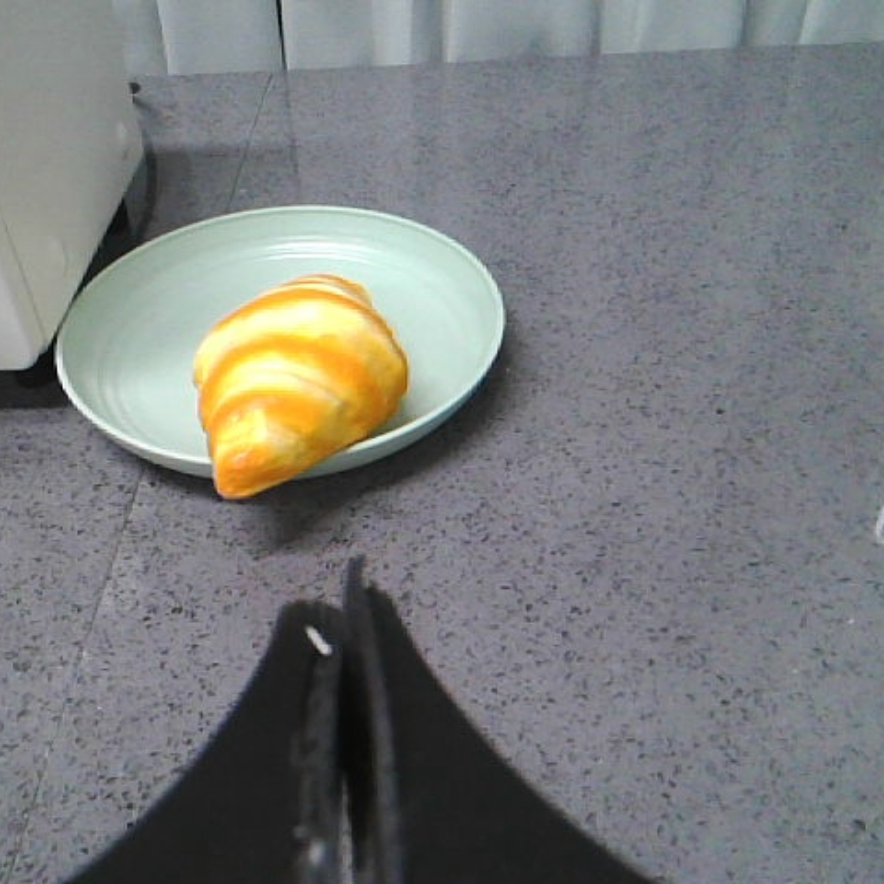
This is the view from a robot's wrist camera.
how far in front of the tool tip is the bread, along the approach
In cm, please. Answer in JSON.
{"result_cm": 20.2}
distance left right from fingers to the bread (cm)? Answer in JSON. Positive means right.
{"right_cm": -1.2}
Which way, and how far, should the hand shift sideways to be centered on the plate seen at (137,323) (cm)? Answer in JSON. Count right as positive.
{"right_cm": -9.4}
How deep is the plate relative to the fingertips, in the gripper's pointing direction (cm)? Answer in JSON.
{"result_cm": 32.5}
